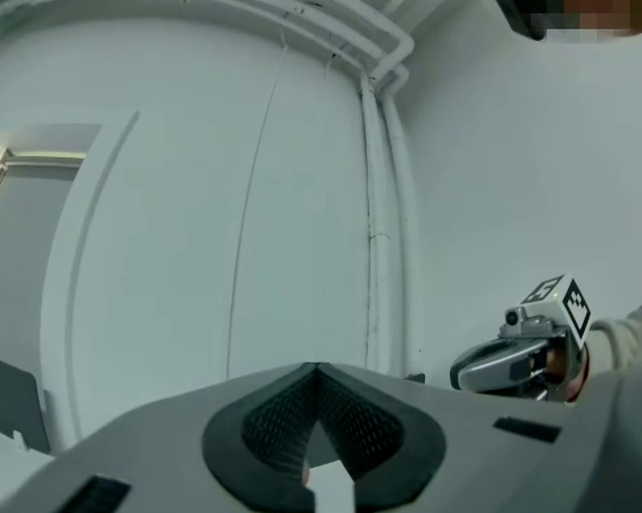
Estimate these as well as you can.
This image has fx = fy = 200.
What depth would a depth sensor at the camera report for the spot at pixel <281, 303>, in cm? 63.7 centimetres
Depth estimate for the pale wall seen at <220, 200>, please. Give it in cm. 60.9 centimetres
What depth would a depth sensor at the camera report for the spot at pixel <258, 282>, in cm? 61.3 centimetres
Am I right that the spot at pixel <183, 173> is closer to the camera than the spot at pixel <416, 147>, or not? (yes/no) yes
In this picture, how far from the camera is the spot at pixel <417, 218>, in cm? 101.0 centimetres
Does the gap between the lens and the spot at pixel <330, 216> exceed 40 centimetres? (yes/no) yes
